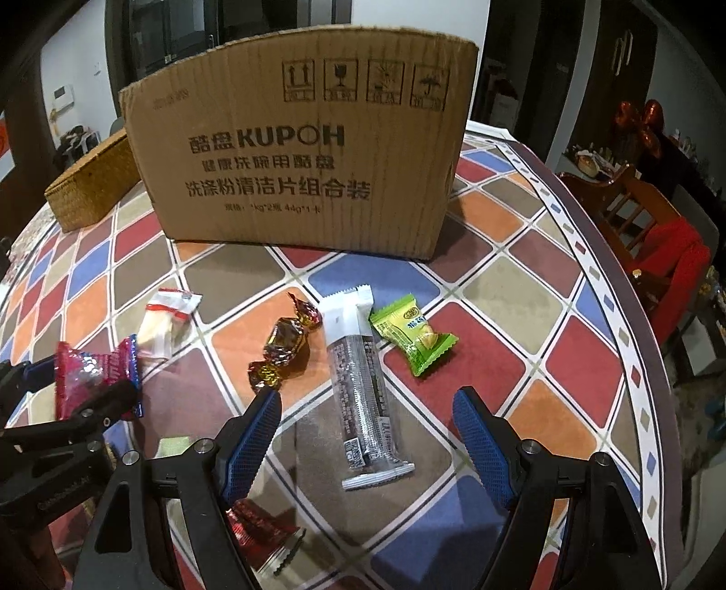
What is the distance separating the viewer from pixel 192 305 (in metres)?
0.166

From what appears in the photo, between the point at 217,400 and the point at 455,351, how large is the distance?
0.139m

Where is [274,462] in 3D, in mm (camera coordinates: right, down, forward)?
(-45, 73, 117)

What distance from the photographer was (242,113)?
0.113 metres

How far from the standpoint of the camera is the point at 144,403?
0.124 metres

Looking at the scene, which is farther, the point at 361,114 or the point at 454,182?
the point at 454,182

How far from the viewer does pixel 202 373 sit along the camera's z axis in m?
0.141

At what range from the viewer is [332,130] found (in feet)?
0.402

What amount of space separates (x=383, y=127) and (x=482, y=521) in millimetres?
203

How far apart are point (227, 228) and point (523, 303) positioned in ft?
0.748

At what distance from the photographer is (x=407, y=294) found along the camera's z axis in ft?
0.557

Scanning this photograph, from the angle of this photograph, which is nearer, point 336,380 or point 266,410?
point 266,410

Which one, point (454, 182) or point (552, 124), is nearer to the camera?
point (454, 182)

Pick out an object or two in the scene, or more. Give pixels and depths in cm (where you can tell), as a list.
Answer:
- large KUPOH cardboard box (295, 145): 13.1 cm
- long clear-and-white snack bar (363, 386)
- brown-gold twisted candy (286, 345): 13.7 cm
- green packet (411, 334): 14.8 cm
- red packet (259, 531): 8.5 cm

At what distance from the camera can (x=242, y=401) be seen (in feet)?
0.439

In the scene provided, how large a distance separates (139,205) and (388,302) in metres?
0.349

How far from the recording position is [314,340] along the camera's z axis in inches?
6.23

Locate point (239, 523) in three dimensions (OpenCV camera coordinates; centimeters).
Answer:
(-5.4, 8.9, 8.4)
